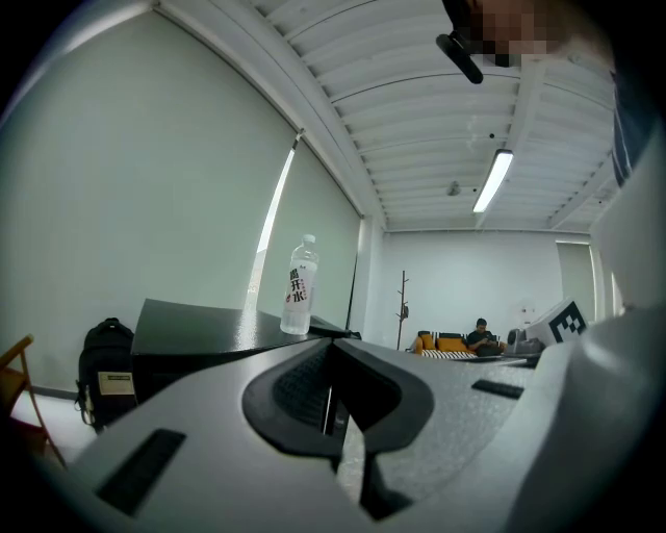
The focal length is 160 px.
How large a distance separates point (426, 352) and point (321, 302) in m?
2.08

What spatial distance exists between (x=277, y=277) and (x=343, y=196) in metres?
1.66

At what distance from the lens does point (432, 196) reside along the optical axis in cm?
241.5

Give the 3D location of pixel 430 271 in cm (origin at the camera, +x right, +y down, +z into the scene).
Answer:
(206.6, 15.6, 301.4)

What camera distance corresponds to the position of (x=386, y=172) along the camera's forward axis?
6.976ft

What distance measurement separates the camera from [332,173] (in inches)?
72.19

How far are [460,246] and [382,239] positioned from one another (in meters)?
1.77

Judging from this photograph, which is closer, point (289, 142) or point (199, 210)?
point (199, 210)

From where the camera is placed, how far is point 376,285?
2923 millimetres

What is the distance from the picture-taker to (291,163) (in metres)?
1.24

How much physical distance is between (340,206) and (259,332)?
2095 mm

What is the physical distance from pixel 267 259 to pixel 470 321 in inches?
144.20

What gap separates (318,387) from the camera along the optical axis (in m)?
0.08

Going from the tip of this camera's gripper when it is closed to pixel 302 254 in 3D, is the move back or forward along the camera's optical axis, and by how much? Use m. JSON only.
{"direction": "forward", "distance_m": 0.242}

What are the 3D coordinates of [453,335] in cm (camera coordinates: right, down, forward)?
(233.0, 139.6, 244.3)

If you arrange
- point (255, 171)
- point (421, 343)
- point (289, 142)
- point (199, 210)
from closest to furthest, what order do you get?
point (199, 210) < point (255, 171) < point (289, 142) < point (421, 343)

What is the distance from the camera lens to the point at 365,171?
213.4 centimetres

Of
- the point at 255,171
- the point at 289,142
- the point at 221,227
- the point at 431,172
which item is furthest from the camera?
the point at 431,172

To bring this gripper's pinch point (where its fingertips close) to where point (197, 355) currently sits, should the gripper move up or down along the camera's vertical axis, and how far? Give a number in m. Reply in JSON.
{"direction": "down", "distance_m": 0.048}

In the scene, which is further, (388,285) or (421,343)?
(388,285)

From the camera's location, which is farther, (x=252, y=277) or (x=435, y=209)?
(x=435, y=209)

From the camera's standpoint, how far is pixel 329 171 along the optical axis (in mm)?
1801

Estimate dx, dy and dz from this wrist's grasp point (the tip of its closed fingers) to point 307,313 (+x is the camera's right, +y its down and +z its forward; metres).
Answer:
(-0.063, 0.054, 0.216)

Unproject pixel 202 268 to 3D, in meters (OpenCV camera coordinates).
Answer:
(-0.685, 0.022, 0.684)

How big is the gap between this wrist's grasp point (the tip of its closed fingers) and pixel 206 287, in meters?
0.91

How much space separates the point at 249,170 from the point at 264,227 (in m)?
0.41

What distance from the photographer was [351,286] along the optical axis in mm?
2496
